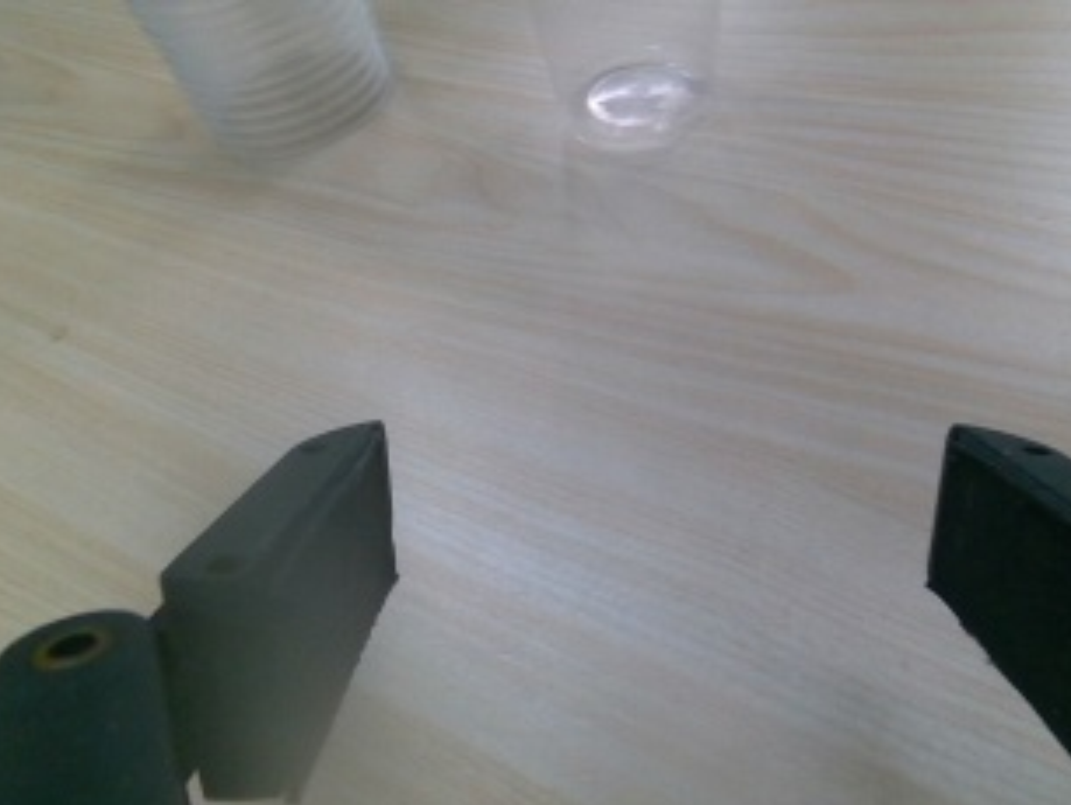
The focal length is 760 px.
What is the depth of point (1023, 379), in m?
0.163
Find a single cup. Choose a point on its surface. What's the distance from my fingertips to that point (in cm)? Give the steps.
Where the fingertips would meet: at (653, 463), depth ≈ 11.2 cm
Single cup: at (628, 61), depth ≈ 22.4 cm
Forward = object depth - fingertip depth = 22.4 - 11.2 = 11.2 cm
Right of the fingertips ≈ 0.1 cm
Down from the fingertips ≈ -11.2 cm
Distance = √(forward² + right² + down²) = √(11.2² + 0.1² + (-11.2)²) = 15.8 cm
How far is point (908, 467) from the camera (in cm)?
15.5
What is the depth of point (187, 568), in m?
0.065
